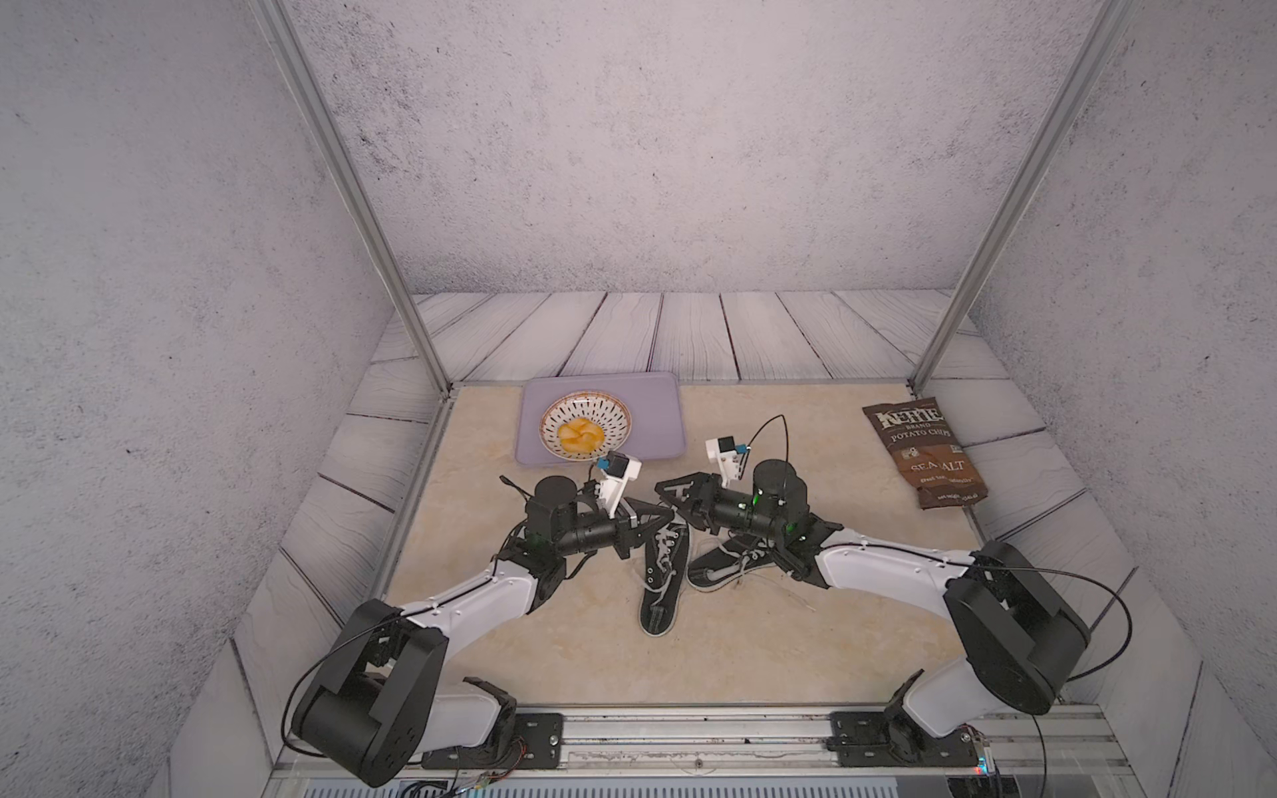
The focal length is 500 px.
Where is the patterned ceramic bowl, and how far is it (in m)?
(578, 425), 1.097 m
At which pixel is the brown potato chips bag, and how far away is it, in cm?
(942, 477), 102.1 cm
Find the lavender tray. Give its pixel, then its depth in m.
(612, 414), 1.152 m
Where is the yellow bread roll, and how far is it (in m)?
(578, 435), 1.082 m
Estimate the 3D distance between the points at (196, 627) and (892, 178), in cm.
122.4
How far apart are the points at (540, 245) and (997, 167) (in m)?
0.845
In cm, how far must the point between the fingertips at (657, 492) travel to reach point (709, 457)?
9.9
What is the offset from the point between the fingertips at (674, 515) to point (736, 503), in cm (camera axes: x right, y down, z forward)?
8.8, -2.8, -5.6
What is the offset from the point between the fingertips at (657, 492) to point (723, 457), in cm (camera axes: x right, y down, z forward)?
10.4, -5.6, -0.8
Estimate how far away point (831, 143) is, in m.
0.854
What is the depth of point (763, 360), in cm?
122.4
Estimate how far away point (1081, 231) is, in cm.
79.1
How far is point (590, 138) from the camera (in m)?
0.853
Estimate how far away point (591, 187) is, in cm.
91.3
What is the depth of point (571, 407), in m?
1.158
